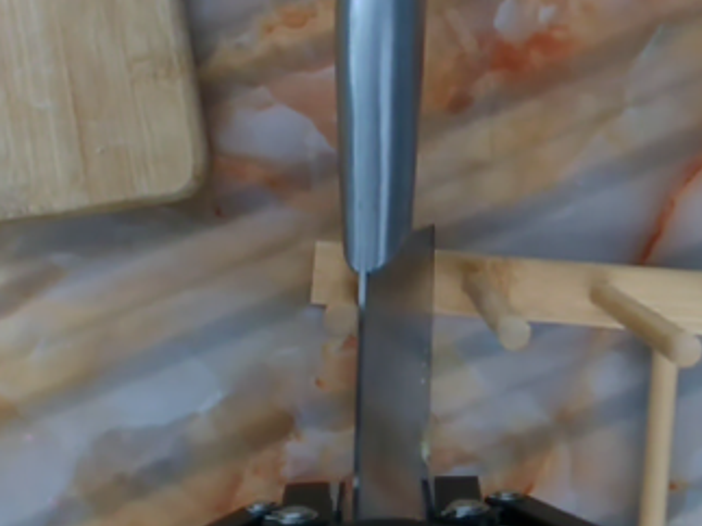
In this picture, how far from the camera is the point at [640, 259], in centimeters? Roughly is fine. around 35 centimeters
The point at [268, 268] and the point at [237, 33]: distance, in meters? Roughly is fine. around 0.08 meters
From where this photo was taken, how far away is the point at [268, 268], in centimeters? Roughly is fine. around 35 centimeters
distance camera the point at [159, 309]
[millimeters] around 353 millimeters
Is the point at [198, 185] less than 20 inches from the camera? yes
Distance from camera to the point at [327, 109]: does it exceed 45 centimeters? no
